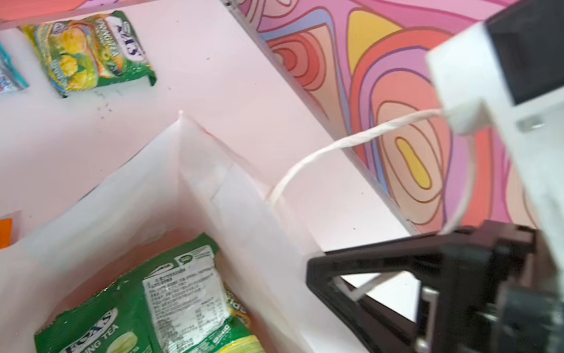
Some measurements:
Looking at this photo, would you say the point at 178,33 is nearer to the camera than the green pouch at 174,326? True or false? false
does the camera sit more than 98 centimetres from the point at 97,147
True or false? false
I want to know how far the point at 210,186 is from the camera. about 22.4 centimetres
